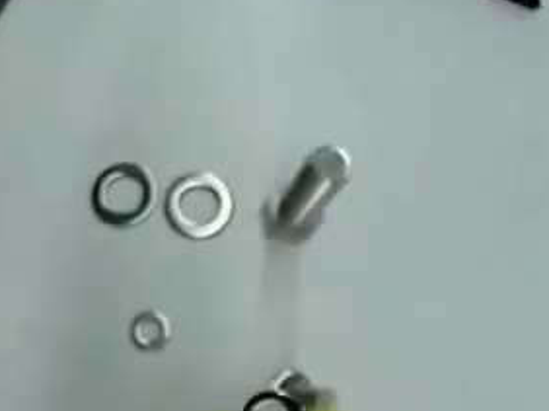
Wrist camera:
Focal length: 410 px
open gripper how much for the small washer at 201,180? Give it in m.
The small washer at 201,180: about 0.036 meters.
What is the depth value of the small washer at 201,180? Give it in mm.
Around 220 millimeters.
